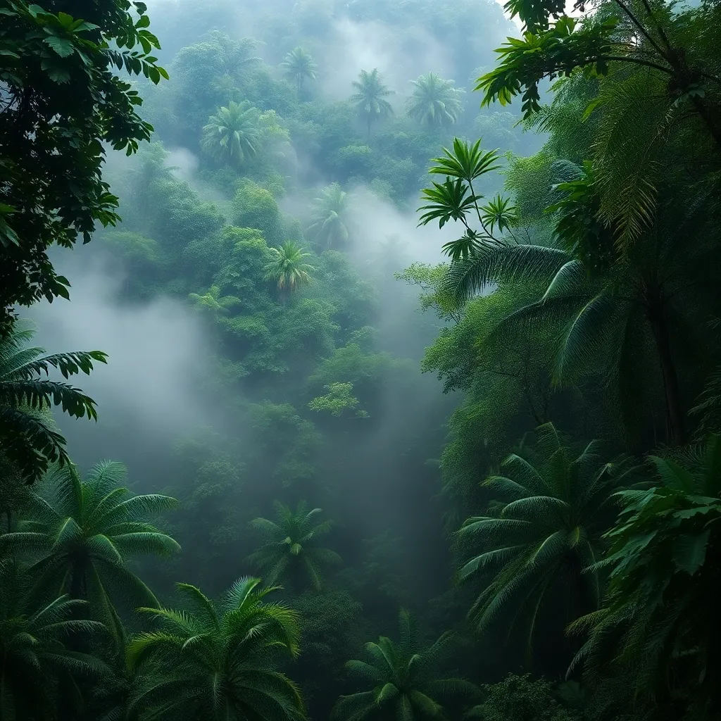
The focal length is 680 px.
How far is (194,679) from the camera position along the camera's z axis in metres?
12.6

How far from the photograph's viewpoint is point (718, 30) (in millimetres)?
7945

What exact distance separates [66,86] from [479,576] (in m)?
14.7

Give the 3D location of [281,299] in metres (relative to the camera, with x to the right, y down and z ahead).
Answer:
(-4.39, -3.41, 38.16)

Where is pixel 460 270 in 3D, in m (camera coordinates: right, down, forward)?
(1.66, -1.50, 11.28)

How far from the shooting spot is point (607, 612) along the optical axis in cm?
761

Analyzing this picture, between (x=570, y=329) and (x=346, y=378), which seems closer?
(x=570, y=329)

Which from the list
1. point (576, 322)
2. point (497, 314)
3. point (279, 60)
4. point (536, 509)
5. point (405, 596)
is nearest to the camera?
point (576, 322)

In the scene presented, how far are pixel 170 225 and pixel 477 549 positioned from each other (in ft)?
94.1

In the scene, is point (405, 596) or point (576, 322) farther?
point (405, 596)

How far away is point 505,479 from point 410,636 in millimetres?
7557

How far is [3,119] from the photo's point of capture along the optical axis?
5.92m

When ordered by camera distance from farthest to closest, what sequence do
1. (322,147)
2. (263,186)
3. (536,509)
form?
(322,147)
(263,186)
(536,509)

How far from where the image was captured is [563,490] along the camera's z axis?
14.0 meters

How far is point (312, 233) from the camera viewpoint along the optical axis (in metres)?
48.2

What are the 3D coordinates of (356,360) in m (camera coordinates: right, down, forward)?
(-0.20, -0.02, 34.44)

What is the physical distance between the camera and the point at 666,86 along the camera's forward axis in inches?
260

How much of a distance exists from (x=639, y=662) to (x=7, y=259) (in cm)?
650

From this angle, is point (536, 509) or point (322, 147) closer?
point (536, 509)

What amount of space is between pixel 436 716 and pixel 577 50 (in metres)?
16.2

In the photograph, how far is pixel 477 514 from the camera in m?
21.2

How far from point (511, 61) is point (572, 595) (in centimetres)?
1122

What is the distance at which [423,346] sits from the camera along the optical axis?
127 ft
